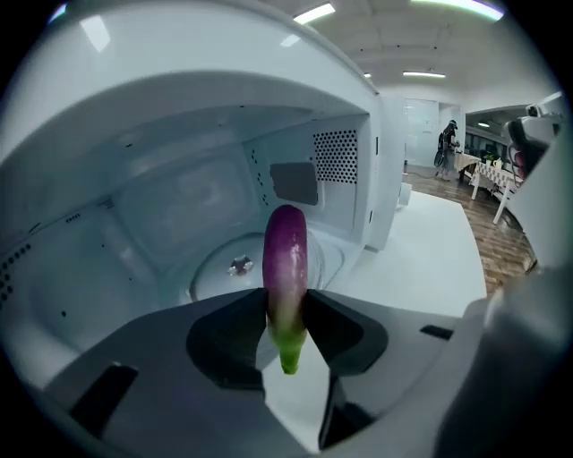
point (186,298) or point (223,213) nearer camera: point (186,298)
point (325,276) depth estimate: 6.9 inches
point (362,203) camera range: 6.6 inches
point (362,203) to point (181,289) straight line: 12.6 inches
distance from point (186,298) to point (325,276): 8.7 inches
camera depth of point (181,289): 7.5 inches
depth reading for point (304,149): 7.3 inches
